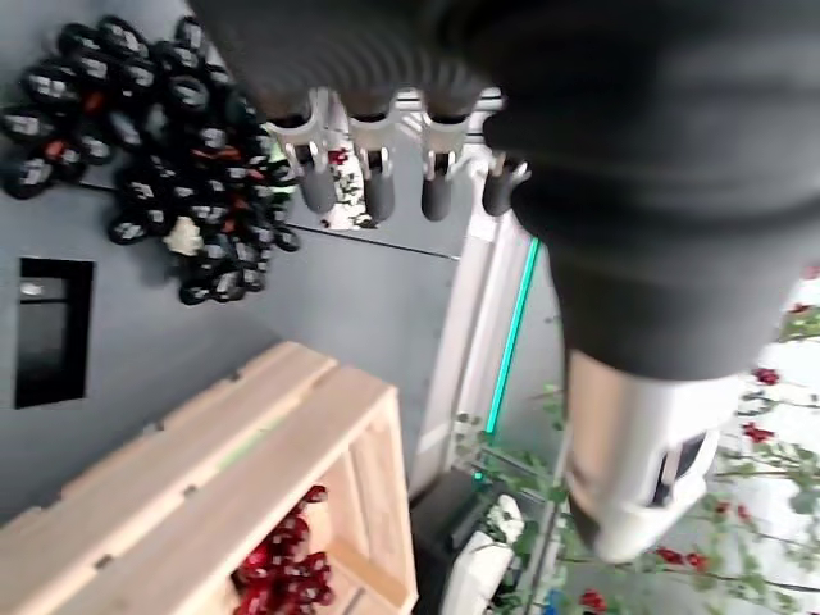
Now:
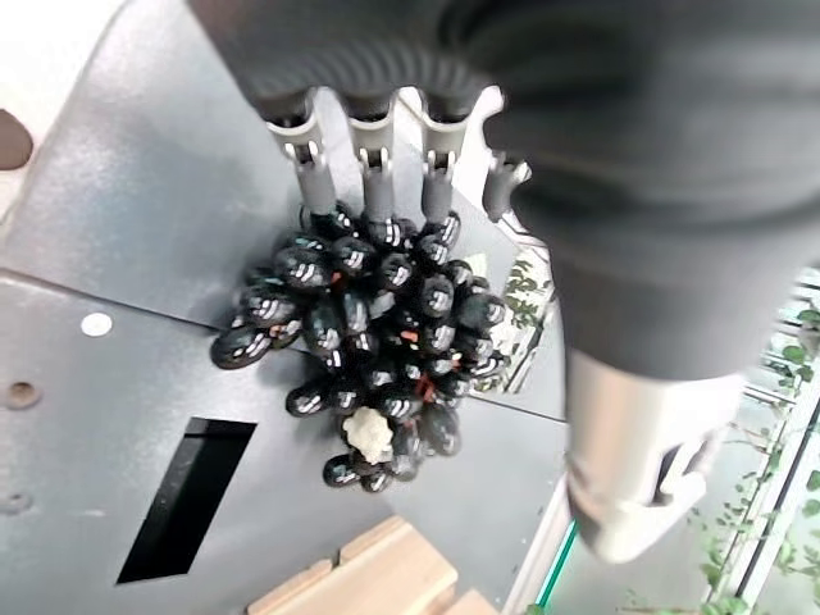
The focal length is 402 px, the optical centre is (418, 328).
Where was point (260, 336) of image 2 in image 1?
[38, 161]
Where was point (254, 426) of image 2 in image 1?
[90, 264]
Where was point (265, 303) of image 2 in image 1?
[23, 121]
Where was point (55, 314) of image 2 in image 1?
out of view
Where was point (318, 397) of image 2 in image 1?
[139, 226]
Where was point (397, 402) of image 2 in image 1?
[205, 208]
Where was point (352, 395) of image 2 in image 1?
[162, 212]
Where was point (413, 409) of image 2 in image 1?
[223, 213]
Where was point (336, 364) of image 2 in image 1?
[148, 196]
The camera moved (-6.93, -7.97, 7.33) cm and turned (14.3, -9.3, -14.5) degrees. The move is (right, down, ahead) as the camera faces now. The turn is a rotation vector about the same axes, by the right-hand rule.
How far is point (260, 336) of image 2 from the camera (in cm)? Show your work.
Match in image 1: (38, 161)
Lens distortion: small
With the camera's turn undone = (38, 161) rotated by (-14.3, 9.3, 14.5) degrees = (200, 217)
Shift in y = 217 - 336 = -119 px
Pixels from centre = 217 - 328 = -111 px
Depth = (focal length * move down - pixels from centre * move ahead) / shift = (402 * (-7.97) - (-111) * 7.33) / (-119) = (-3203.94 - (-813.63)) / (-119) = -2390.31 / (-119) = 20.1 cm
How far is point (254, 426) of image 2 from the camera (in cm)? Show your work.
Match in image 1: (90, 264)
Lens distortion: small
With the camera's turn undone = (90, 264) rotated by (-14.3, 9.3, 14.5) degrees = (204, 303)
Shift in y = 303 - 426 = -123 px
Pixels from centre = 303 - 328 = -25 px
Depth = (focal length * move down - pixels from centre * move ahead) / shift = (402 * (-7.97) - (-25) * 7.33) / (-123) = (-3203.94 - (-183.25)) / (-123) = -3020.69 / (-123) = 24.6 cm
